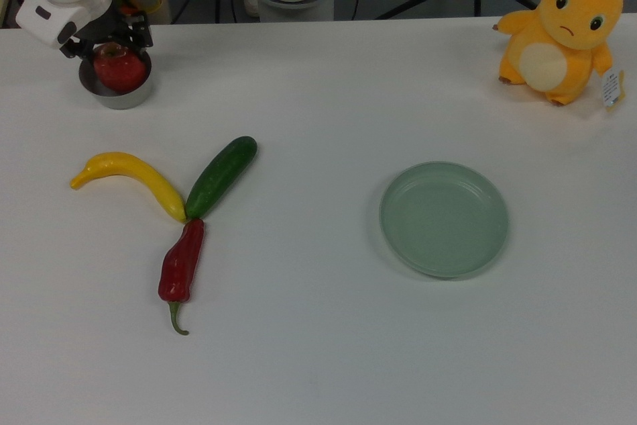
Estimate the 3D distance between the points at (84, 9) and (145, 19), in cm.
13.0
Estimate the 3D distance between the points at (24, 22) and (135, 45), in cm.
18.7
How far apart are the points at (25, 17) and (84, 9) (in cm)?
7.6
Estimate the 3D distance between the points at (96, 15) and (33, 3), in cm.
7.6
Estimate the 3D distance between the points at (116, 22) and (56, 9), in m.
0.103
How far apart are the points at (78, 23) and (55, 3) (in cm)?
3.5
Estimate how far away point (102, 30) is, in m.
0.845
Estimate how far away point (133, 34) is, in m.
0.941
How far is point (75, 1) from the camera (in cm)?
75.9
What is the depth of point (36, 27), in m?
0.771
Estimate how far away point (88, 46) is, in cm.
90.6
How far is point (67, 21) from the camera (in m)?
0.771
